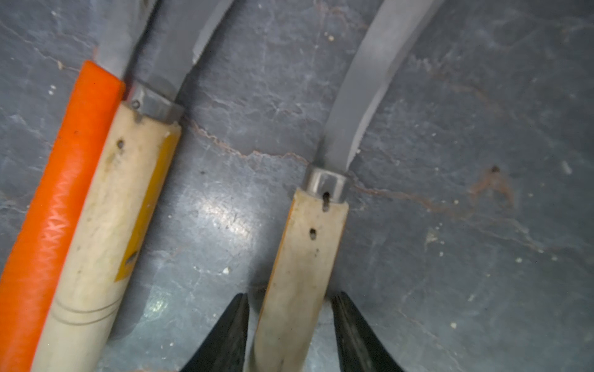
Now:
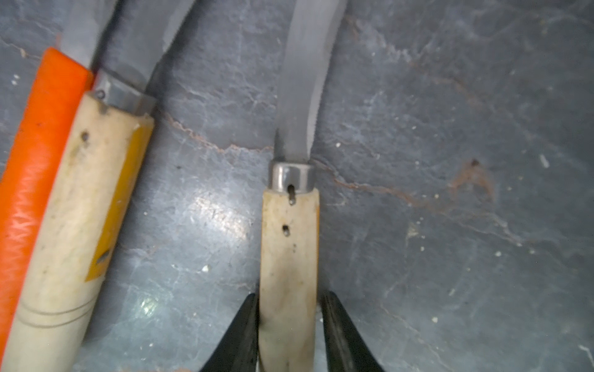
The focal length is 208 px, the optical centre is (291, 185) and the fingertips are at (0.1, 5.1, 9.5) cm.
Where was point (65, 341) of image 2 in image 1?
[94, 338]
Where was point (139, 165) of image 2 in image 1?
[166, 170]
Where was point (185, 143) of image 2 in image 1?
[209, 149]
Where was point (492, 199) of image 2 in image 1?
[513, 206]
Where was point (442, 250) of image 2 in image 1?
[461, 256]
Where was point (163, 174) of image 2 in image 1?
[187, 179]
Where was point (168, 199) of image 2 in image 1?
[192, 203]
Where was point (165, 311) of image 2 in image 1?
[186, 312]
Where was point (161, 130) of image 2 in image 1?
[187, 137]
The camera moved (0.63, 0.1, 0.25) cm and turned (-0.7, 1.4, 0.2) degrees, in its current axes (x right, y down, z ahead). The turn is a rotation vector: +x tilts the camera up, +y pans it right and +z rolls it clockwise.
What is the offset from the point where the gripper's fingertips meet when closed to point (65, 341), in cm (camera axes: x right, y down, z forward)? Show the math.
Match in image 1: (94, 338)
Lens distortion: small
Corrected for the turn = (94, 338) rotated by (0.7, -1.4, -0.2) degrees = (87, 338)
Parallax in x = 87 - 65 = 22 px
Pixels from centre = 87 - 291 = -204 px
Depth = (focal length * move right - pixels from centre * move ahead) / parallax = (208 * 0.63 - (-204) * 0.25) / 22 = (131.04 - (-51)) / 22 = 182.04 / 22 = 8.3 cm
Right of the camera ~ -9.0 cm
Down from the camera ~ 5.8 cm
From the fingertips = (right, down, depth) - fingertips = (-9.0, 5.8, 8.3) - (0.1, 5.1, 9.5) = (-9.1, 0.7, -1.2) cm
Between the fingers? no
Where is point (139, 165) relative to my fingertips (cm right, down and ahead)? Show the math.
Match in image 1: (166, 170)
Lens distortion: small
Corrected for the turn = (166, 170) rotated by (0.7, -1.4, -0.2) degrees = (159, 168)
Parallax in x = 159 - 139 = 20 px
Pixels from centre = 159 - 291 = -132 px
Depth = (focal length * move right - pixels from centre * move ahead) / parallax = (208 * 0.63 - (-132) * 0.25) / 20 = (131.04 - (-33)) / 20 = 164.04 / 20 = 8.2 cm
Right of the camera = (x - centre x) * depth / focal length = (139 - 291) * 8.2 / 208 = -6.0 cm
Down from the camera = (y - centre y) * depth / focal length = (165 - 185) * 8.2 / 208 = -0.8 cm
From the fingertips = (right, down, depth) - fingertips = (-6.0, -0.8, 8.2) - (0.1, 5.1, 9.5) = (-6.1, -5.9, -1.3) cm
Between the fingers? no
